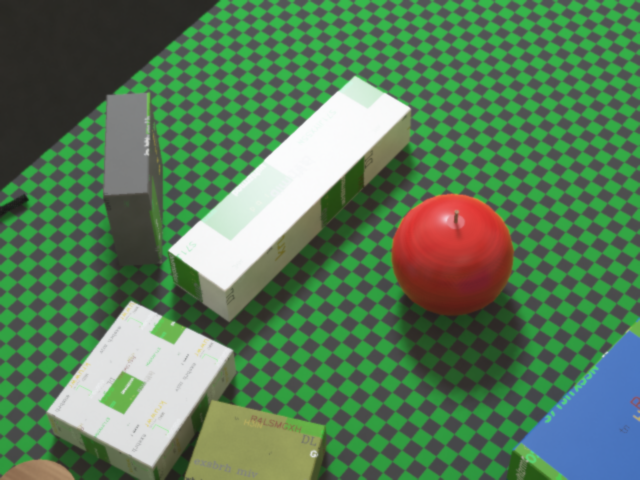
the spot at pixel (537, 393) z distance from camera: 829 mm
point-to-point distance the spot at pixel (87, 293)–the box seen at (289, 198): 144 mm
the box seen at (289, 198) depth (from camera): 874 mm
